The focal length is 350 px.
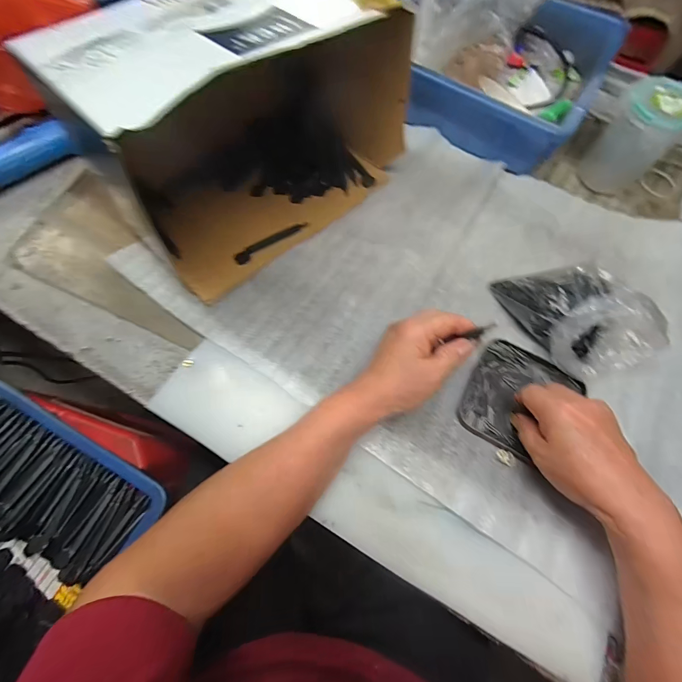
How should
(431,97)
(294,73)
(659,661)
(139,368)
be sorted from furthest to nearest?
(431,97)
(294,73)
(139,368)
(659,661)

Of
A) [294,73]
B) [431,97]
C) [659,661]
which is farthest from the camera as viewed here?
[431,97]

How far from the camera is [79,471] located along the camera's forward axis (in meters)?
0.43

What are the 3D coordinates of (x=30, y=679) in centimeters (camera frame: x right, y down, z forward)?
(-15.5, 16.9, 17.6)

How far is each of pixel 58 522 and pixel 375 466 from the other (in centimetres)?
38.0

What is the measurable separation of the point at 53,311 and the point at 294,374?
256mm

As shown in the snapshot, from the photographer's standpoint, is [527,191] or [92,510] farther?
[527,191]

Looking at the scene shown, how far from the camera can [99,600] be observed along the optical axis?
20.4 cm

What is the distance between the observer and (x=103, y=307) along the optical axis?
36.0cm

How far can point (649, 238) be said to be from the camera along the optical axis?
41.9cm

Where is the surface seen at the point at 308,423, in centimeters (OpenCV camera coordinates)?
(-2.5, 6.2, 26.6)

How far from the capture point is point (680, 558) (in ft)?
0.72

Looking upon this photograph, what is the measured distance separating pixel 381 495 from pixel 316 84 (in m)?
0.44

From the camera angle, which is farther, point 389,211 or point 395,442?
point 389,211

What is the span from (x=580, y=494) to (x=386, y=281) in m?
0.25

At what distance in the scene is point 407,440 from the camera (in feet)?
1.03

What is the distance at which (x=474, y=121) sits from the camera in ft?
1.46

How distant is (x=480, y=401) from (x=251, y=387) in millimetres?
215

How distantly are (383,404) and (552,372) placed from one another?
0.20 metres

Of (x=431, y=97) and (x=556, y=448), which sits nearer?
(x=556, y=448)

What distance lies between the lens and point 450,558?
277 mm

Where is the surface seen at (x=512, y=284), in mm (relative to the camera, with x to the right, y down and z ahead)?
(178, -58, 366)

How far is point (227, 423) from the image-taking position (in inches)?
12.22
